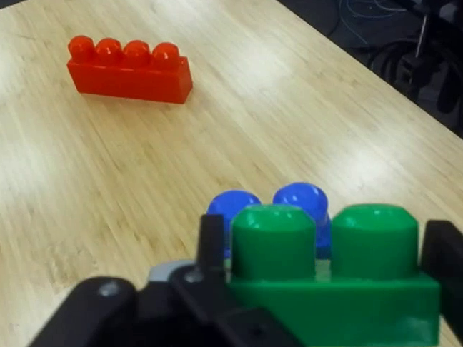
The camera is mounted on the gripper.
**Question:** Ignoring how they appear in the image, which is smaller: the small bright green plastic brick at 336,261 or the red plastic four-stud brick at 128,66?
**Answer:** The small bright green plastic brick

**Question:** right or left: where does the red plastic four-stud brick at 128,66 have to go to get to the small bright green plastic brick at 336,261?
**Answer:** Right

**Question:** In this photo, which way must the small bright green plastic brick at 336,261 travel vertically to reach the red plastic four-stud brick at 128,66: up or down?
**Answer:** Up

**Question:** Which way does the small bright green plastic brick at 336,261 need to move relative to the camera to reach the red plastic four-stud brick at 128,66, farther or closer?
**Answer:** Farther

